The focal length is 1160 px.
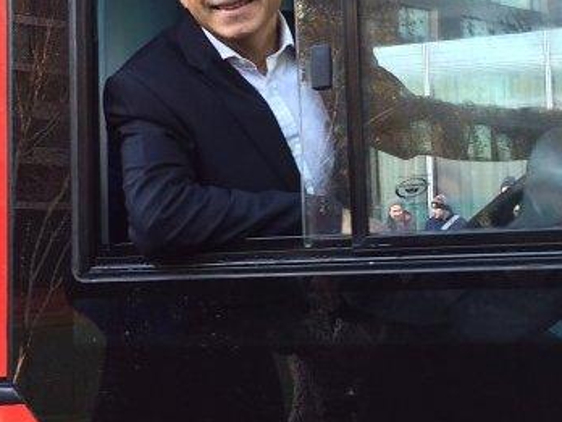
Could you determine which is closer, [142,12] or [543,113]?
[543,113]

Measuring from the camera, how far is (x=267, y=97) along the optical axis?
7.26 ft

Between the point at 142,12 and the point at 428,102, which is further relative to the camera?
the point at 142,12

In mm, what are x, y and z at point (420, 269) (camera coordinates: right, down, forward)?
(211, 88, 1755)

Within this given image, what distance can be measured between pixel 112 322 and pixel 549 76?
826 millimetres

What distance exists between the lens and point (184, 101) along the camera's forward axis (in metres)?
2.13

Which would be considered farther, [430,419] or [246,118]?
[246,118]

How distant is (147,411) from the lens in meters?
1.94

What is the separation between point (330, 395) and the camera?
1.81 metres

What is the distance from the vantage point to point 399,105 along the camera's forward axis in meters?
1.83

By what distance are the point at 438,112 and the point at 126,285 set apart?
60 cm

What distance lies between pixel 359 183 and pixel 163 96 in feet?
1.56

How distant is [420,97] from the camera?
5.98ft

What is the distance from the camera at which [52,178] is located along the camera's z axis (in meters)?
2.04

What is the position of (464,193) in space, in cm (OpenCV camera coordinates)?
(29, -3, 181)

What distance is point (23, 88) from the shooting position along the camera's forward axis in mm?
2059

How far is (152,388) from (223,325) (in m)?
0.17

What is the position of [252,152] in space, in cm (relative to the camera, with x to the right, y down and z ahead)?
(-5, -11, 213)

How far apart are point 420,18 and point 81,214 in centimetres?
67

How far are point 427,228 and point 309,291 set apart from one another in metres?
0.21

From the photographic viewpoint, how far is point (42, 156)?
2045 millimetres
